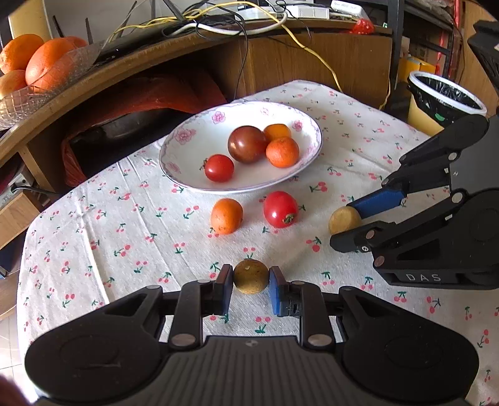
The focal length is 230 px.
If a radar at the camera scanned the scene, which of the dark tomato at x=247, y=144 or the small brown-yellow fruit at x=251, y=276 would give the shorter echo delay?

the small brown-yellow fruit

If a sonar at the camera pinged, whose echo would come back first, the small brown-yellow fruit at x=251, y=276 or the dark tomato at x=247, y=144?

the small brown-yellow fruit

A caption banner slides in from one edge of the photo. From which edge, bottom or top, must it come to cover the red tomato at x=219, y=168 before the small brown-yellow fruit at x=251, y=276?

top

